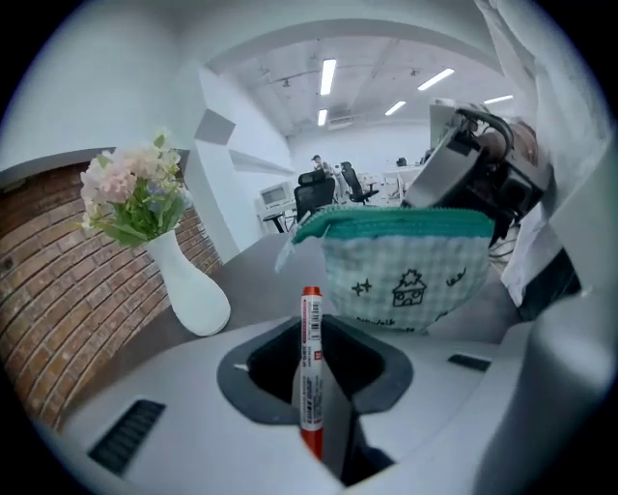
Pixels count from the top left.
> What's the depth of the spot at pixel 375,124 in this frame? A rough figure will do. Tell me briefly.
In camera coordinates, the spot at pixel 375,124 has a depth of 369 centimetres.
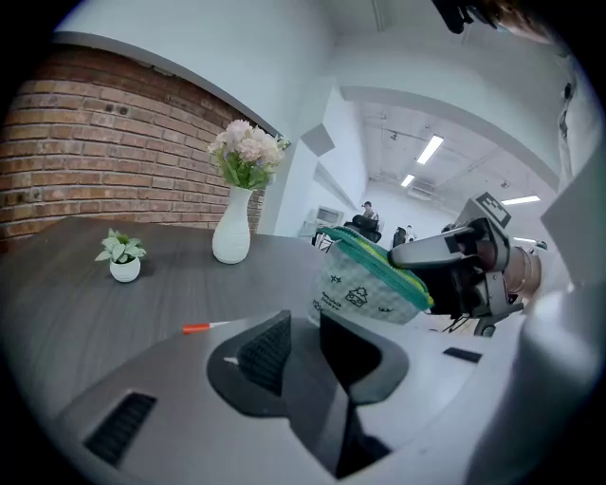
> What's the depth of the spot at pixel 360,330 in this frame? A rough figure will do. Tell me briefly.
In camera coordinates, the spot at pixel 360,330 has a depth of 7 centimetres.
